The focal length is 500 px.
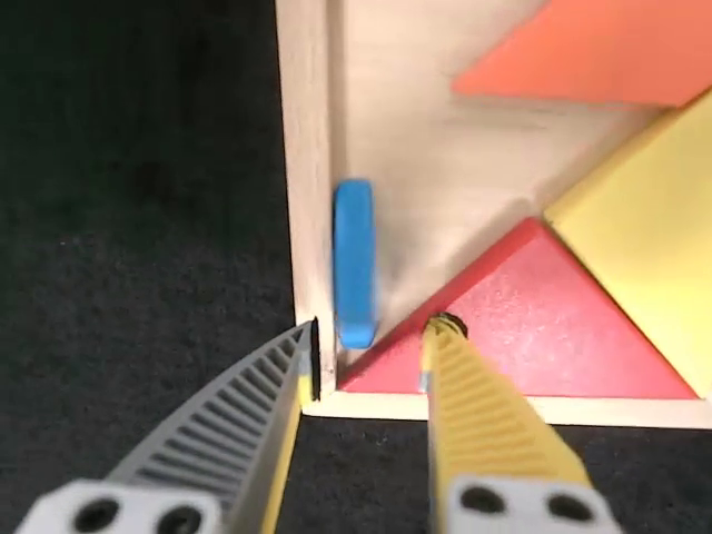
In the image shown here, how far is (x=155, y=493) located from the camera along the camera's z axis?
0.235ft

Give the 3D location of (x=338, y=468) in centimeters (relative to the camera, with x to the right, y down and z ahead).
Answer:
(-0.2, 6.6, 16.2)

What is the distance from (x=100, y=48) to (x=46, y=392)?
107 millimetres

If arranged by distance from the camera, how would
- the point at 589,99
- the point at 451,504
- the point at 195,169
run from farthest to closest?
1. the point at 195,169
2. the point at 589,99
3. the point at 451,504

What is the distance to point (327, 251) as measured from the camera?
0.128m

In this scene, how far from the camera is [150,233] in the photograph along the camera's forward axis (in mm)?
135

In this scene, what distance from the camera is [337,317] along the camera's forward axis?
126 mm

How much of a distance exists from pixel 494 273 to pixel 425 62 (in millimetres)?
52

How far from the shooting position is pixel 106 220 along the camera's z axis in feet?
0.441

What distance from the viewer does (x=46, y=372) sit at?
15.7cm

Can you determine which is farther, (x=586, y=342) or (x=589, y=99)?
(x=586, y=342)

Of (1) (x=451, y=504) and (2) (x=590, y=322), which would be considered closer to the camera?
(1) (x=451, y=504)

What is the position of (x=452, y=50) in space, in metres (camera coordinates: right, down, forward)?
(0.023, -0.045, 0.109)

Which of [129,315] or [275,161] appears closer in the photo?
[275,161]

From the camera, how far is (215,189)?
0.422 feet

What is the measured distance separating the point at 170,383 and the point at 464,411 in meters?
0.097

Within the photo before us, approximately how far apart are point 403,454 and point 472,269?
0.065 meters

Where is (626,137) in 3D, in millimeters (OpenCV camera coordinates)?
(63, -28, 114)

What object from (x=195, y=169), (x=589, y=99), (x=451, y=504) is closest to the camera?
(x=451, y=504)

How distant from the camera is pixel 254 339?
0.479 feet

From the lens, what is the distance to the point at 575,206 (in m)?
0.115

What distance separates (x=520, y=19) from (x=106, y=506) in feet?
0.377

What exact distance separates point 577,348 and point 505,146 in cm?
5.7
